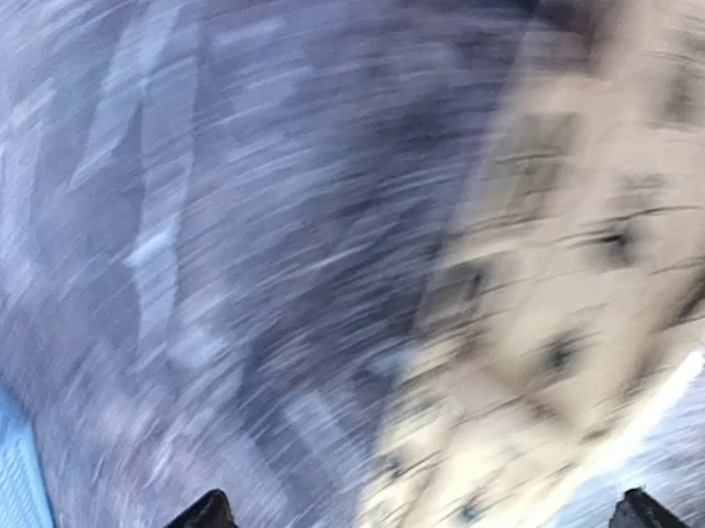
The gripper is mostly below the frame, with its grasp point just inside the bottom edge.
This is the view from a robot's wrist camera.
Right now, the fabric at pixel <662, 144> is 95 millimeters from the gripper tips.
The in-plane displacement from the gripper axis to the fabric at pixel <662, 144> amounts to 50 millimeters to the right and 74 millimeters up.
